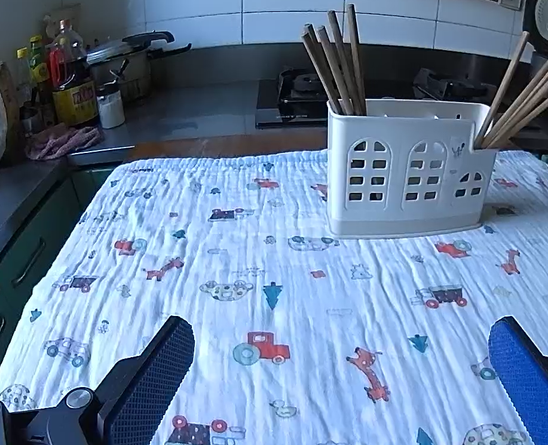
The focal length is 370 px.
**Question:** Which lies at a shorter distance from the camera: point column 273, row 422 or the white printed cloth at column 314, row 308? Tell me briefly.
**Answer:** That would be point column 273, row 422.

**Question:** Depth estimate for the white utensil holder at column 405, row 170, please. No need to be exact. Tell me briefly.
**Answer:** It's about 353 millimetres away.

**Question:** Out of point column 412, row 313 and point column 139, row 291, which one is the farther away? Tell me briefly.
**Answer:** That's point column 139, row 291.

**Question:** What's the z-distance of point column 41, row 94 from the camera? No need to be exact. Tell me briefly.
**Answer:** Its depth is about 796 millimetres.

